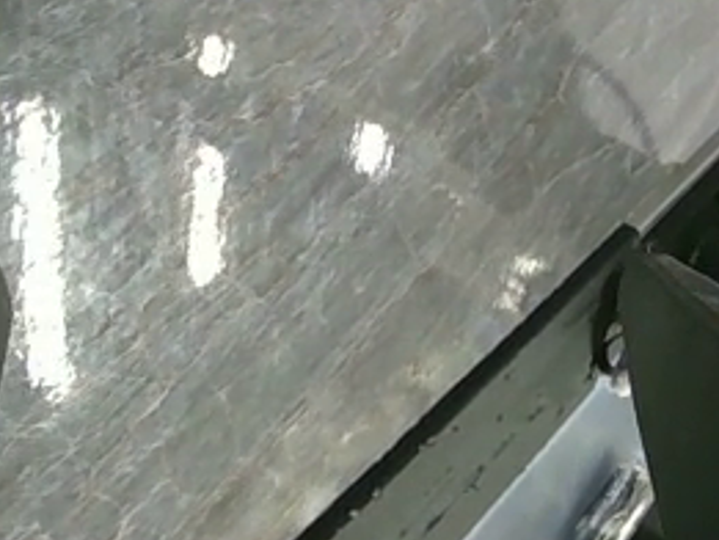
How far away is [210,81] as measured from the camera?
18.2cm

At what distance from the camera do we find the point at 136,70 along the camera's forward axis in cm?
16.5

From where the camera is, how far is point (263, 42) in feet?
0.617

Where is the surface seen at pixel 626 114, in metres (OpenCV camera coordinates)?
(0.098, -0.058, 0.398)

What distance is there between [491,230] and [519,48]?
0.072 m

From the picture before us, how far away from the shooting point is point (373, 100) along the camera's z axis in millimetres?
232

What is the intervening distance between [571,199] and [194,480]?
0.195 m

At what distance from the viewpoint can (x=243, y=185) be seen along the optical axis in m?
0.209

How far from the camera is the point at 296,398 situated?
28.3 cm

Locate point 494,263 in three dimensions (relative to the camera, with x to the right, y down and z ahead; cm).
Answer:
(4.4, -0.3, 35.9)

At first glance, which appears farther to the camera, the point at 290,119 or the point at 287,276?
the point at 287,276

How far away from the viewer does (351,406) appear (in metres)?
0.319

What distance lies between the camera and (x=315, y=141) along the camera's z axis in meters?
0.222

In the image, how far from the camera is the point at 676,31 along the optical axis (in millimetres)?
396

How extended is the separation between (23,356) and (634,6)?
0.239 metres

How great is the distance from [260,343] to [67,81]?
10.7 centimetres

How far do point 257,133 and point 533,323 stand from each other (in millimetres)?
272

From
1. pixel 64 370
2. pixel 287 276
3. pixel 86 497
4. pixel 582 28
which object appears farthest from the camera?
pixel 582 28

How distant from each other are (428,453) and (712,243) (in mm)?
223

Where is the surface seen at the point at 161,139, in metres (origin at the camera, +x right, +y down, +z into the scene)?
(-0.033, -0.022, 0.179)

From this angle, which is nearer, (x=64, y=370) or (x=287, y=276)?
(x=64, y=370)

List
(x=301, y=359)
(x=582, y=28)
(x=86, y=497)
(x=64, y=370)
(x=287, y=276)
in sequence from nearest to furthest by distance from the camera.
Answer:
(x=64, y=370) < (x=86, y=497) < (x=287, y=276) < (x=301, y=359) < (x=582, y=28)

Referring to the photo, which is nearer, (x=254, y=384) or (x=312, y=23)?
(x=312, y=23)
